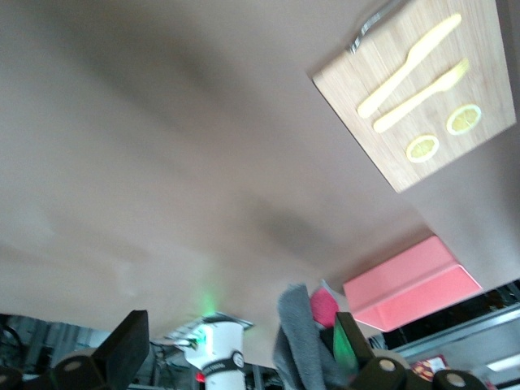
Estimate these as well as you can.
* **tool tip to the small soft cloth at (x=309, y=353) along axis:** 7.0 inches
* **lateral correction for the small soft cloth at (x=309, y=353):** right
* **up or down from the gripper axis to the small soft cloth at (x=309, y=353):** down
